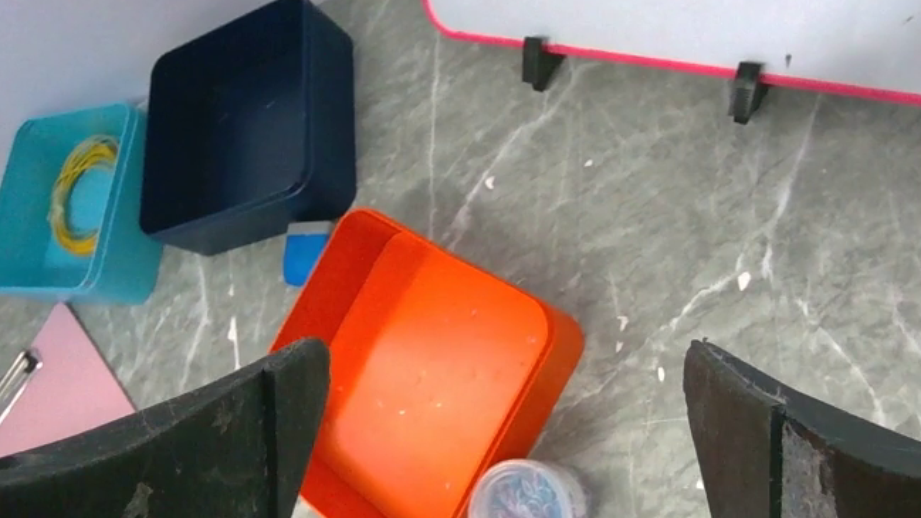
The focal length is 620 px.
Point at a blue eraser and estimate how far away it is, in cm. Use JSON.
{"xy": [305, 233], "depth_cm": 48.9}
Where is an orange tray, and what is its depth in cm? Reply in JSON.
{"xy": [456, 352], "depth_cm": 43.4}
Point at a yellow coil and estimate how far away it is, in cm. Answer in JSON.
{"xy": [92, 155], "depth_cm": 64.7}
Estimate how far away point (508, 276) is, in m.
0.435
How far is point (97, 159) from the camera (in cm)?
64.8
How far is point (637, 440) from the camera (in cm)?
37.4
